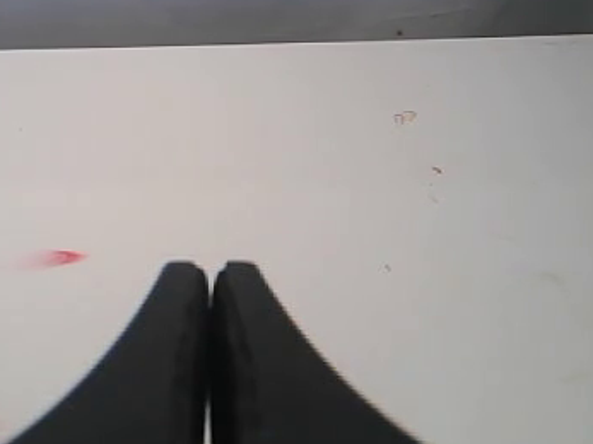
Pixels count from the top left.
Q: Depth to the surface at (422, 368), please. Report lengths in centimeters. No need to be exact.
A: That's 39 cm.
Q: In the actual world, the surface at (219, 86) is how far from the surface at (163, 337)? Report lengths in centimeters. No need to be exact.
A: About 54 cm, straight-line.
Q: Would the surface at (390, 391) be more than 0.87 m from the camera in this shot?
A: no
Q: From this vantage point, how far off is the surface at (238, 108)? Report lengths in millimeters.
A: It's 588 mm away.
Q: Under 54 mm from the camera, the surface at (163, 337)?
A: no
